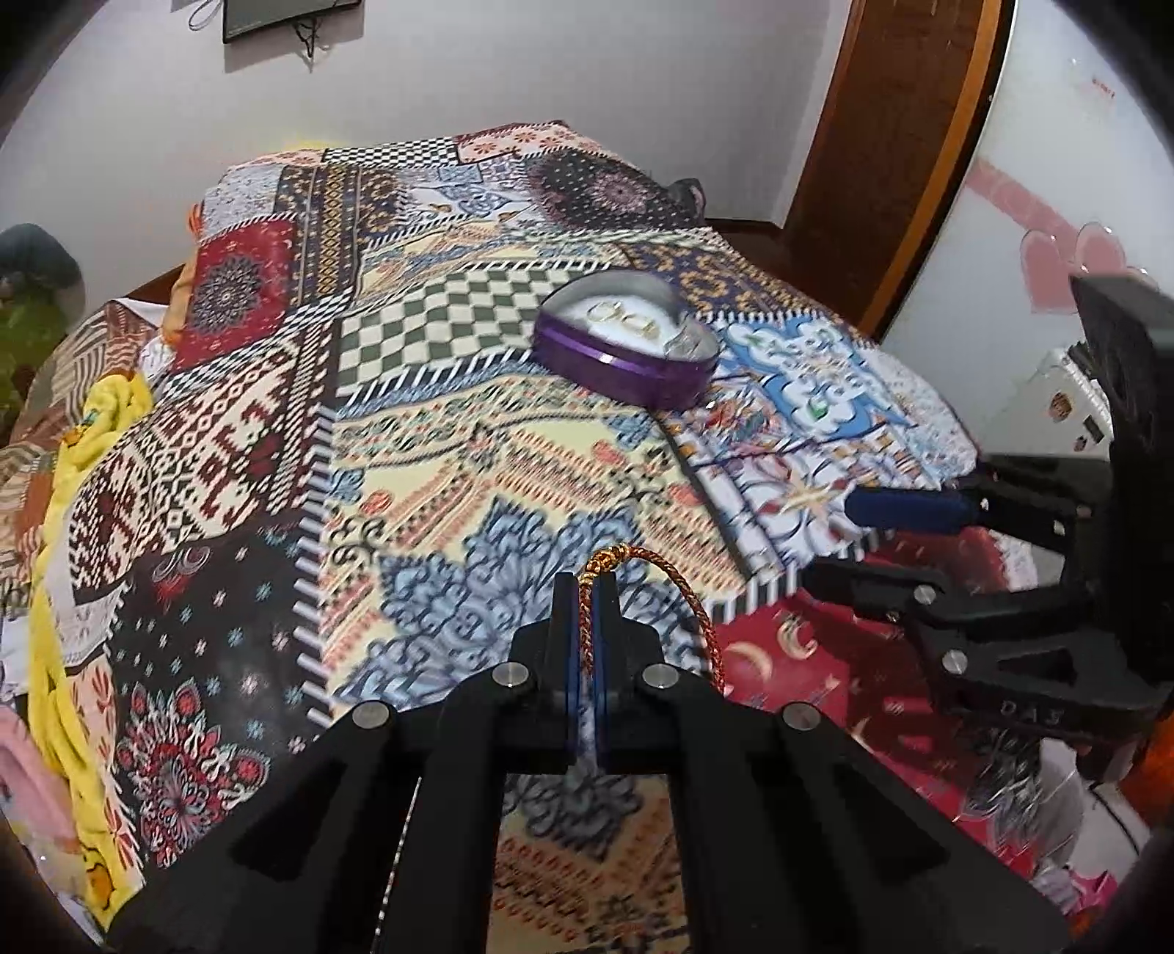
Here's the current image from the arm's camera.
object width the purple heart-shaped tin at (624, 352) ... 9.8cm
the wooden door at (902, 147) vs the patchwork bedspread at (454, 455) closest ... the patchwork bedspread
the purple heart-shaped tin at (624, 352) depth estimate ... 21.4cm
